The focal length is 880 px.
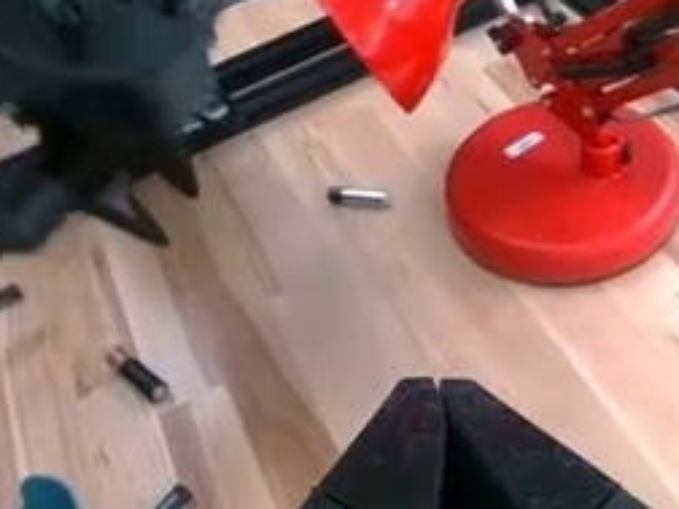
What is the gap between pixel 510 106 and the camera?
63.5cm

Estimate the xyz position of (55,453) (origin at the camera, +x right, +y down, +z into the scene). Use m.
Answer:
(-0.169, 0.119, 0.521)

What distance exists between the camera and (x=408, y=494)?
72 millimetres

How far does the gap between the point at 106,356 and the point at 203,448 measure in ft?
0.350

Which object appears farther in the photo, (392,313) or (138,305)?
(138,305)

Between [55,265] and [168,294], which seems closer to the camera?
[168,294]

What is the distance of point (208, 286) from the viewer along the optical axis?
0.585m

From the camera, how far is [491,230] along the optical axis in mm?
523

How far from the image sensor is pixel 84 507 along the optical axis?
0.491 m

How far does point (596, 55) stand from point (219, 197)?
298 mm

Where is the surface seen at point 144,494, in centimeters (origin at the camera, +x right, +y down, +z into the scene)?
(-10.9, 13.4, 48.7)

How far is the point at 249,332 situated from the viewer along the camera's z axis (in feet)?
1.801

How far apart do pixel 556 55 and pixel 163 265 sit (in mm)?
298

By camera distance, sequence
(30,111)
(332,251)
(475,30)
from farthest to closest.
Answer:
(475,30)
(332,251)
(30,111)

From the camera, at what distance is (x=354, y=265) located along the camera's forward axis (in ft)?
1.859

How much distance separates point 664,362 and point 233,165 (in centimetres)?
34.9

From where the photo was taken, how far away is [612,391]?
459mm

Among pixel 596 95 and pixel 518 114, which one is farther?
pixel 518 114

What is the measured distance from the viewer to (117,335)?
57.5 centimetres

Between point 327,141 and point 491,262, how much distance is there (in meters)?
0.189

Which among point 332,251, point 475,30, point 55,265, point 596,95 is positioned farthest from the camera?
point 475,30

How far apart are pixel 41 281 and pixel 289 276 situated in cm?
18.9

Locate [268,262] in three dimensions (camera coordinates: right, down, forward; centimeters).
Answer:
(-4.7, 0.6, 58.8)
